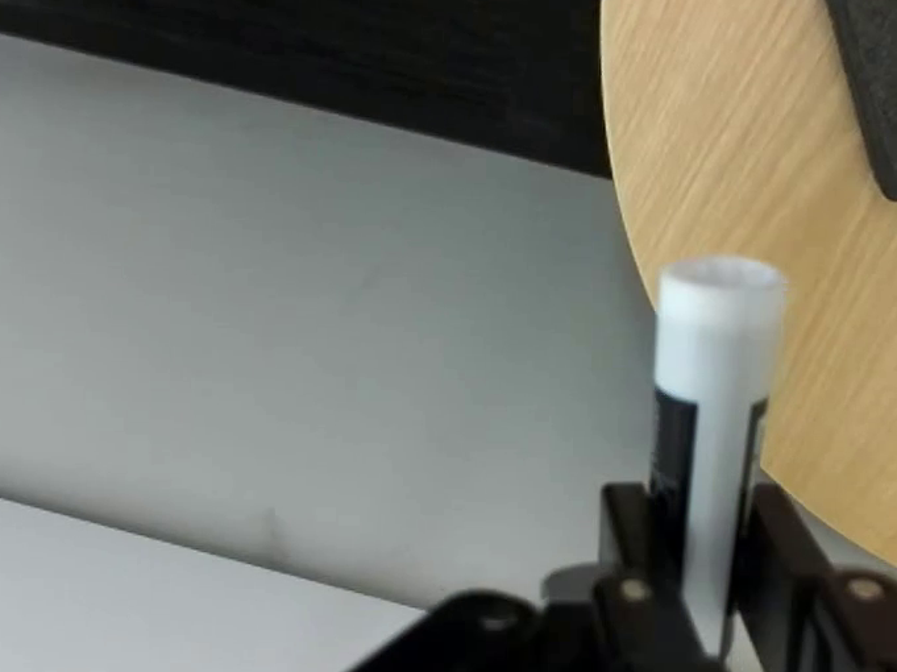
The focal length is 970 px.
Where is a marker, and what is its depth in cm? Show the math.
Pixel: (721, 291)
Opposite edges: (655, 443), (757, 461)
Size in pixels = √((757 − 655)² + (461 − 443)²) = 104 px
Real size ≈ 1.6 cm
Distance from the camera = focal length × real size / size in pixels = 970 × 1.6 / 104 = 14.9 cm
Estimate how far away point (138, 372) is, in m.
0.719
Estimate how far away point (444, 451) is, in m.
0.711
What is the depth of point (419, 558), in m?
0.620
